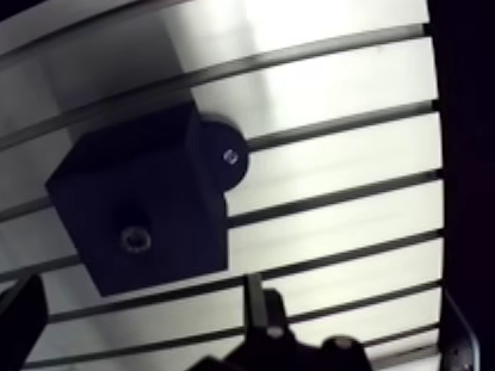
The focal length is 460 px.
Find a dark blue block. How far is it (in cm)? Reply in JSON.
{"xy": [137, 184], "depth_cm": 21.3}
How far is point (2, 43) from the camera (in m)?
0.23
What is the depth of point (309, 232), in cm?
31.2
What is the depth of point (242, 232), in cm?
31.1
